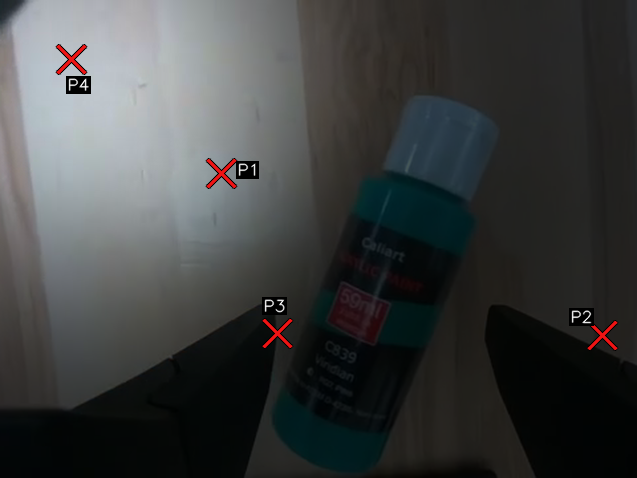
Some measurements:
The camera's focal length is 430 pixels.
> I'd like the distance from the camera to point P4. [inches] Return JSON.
{"result_in": 5.6}
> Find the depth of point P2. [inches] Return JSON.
{"result_in": 5.5}
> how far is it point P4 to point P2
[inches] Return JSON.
{"result_in": 7.8}
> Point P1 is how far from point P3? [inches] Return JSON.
{"result_in": 2.2}
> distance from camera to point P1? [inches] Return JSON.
{"result_in": 5.6}
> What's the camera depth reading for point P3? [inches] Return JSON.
{"result_in": 5.7}
